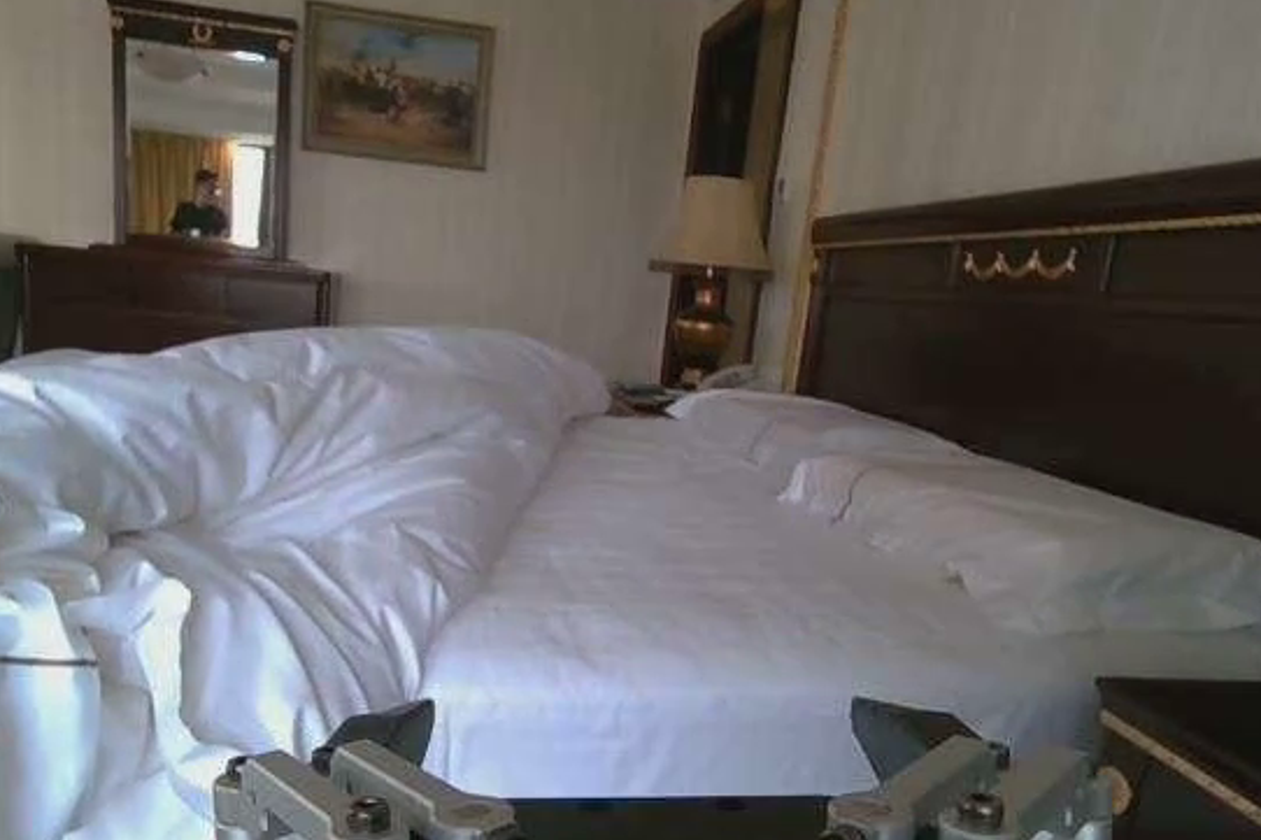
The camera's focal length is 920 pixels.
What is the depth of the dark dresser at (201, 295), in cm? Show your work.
Physical size ≈ 114.4 cm
Edges: (22, 298), (331, 294)
Apparent size = √((331 − 22)² + (298 − 294)²) = 309 px
Depth = focal length × physical size ÷ apparent size = 920 × 114.4 ÷ 309 = 340.6 cm
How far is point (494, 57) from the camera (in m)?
3.996
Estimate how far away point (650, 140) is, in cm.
421.0
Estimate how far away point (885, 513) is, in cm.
140.7
